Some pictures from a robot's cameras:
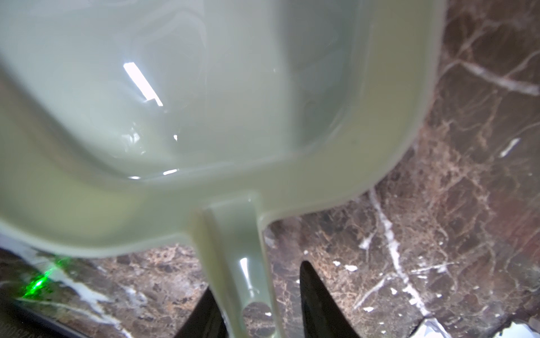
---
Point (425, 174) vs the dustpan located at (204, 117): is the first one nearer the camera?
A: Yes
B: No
B
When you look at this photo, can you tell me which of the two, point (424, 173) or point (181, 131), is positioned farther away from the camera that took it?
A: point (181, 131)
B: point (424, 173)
B
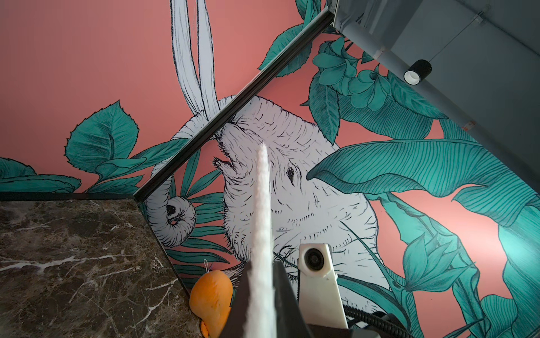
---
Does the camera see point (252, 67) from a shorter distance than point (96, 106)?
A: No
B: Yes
A
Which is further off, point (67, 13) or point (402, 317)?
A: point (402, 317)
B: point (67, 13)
A
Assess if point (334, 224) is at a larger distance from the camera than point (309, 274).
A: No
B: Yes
B
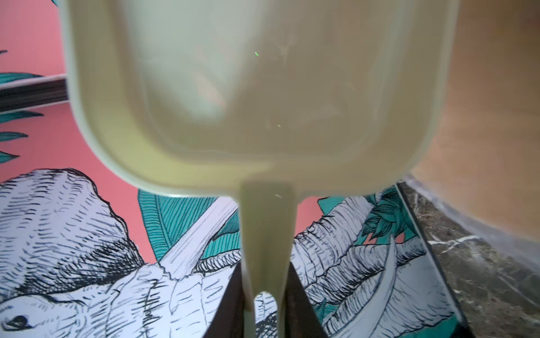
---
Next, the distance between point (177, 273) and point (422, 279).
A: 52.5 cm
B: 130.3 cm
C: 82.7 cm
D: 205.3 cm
A
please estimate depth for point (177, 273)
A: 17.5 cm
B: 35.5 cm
B
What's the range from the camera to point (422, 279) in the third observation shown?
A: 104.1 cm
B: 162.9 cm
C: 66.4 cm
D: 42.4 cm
D
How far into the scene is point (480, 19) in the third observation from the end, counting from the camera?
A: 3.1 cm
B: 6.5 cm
B
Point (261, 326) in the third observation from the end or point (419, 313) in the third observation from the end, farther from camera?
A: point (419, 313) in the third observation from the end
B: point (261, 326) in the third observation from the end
A
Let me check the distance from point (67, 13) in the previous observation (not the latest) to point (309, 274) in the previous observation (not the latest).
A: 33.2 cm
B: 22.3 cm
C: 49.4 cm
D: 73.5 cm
C
